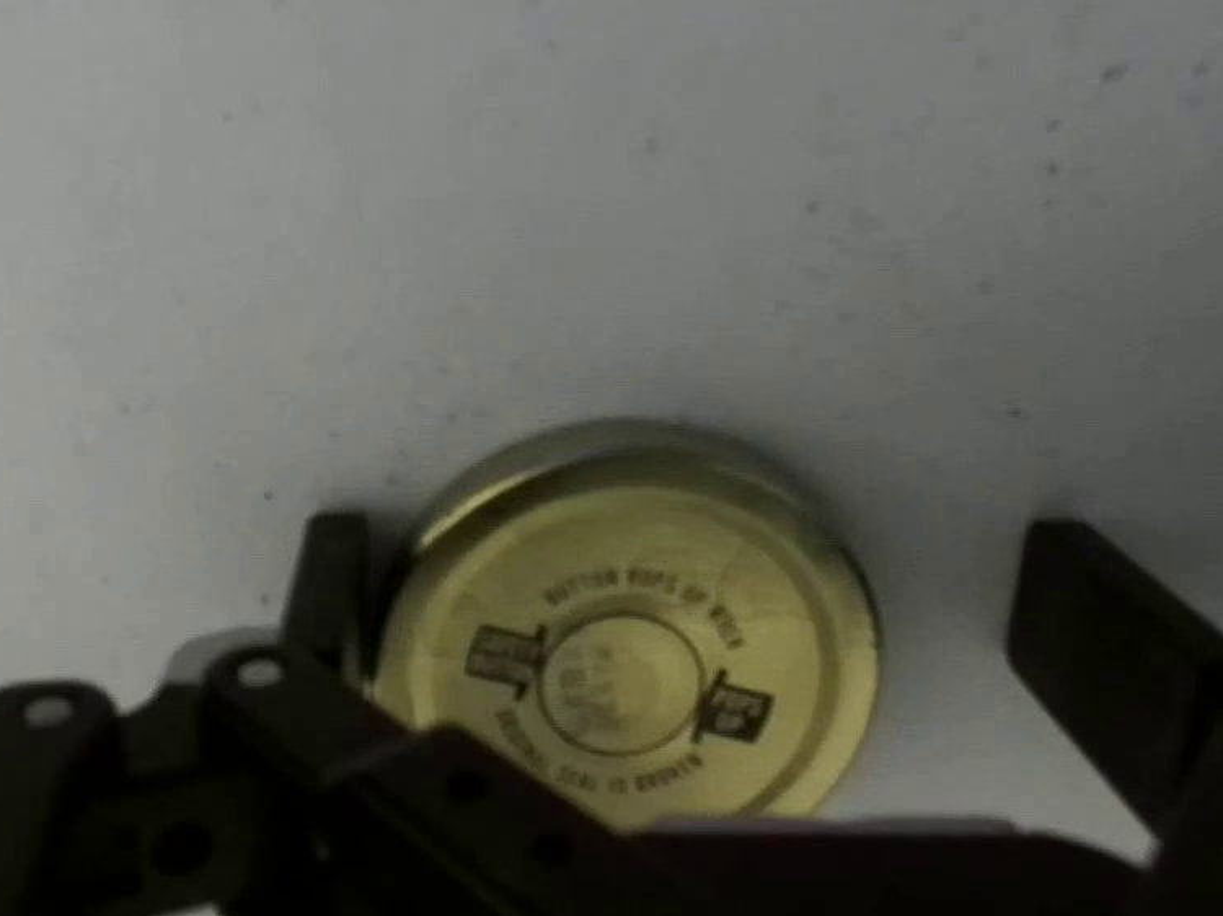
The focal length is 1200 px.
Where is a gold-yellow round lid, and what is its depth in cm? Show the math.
Location: (628, 626)
Edge pixels: (445, 530), (860, 736)
Size in pixels = sqrt((860 - 445)^2 + (736 - 530)^2) = 463 px
True size: about 6.3 cm
Distance from the camera = focal length * true size / size in pixels = 1200 * 6.3 / 463 = 16.3 cm
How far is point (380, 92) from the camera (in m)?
0.143
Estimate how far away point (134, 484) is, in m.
0.161
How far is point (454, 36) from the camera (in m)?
0.141
